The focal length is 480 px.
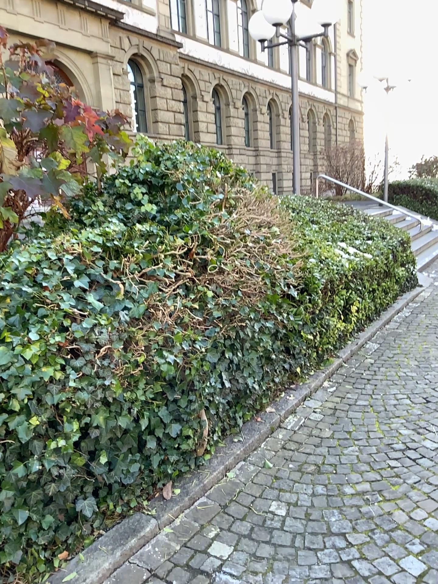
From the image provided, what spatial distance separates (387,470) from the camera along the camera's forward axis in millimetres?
2715

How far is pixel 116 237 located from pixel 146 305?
391 millimetres

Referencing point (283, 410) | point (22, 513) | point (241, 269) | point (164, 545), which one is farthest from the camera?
point (283, 410)

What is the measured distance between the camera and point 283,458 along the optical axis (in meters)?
2.92

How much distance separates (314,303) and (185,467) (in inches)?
82.2

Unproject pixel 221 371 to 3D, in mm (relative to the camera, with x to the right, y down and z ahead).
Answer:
(21, 546, 3064)

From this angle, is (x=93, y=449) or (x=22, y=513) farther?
(x=93, y=449)

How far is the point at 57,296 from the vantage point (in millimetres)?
2086

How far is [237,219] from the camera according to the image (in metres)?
3.47

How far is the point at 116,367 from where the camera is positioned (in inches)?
89.4

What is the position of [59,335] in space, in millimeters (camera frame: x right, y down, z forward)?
(-656, 206, 2000)

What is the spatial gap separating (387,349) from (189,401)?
2528 mm

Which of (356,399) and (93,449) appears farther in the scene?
(356,399)

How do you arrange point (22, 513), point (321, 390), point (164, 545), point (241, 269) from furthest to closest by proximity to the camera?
point (321, 390), point (241, 269), point (164, 545), point (22, 513)

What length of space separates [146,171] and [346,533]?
2.40 meters

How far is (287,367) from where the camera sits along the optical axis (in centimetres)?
384

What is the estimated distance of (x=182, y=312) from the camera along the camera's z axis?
271cm

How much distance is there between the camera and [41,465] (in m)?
2.02

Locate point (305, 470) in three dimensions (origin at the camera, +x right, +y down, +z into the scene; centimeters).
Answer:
(51, 107, 280)

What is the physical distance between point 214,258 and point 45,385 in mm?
1412

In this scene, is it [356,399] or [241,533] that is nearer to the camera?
[241,533]

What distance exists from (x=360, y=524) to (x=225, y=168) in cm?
286

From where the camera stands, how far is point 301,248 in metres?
4.35
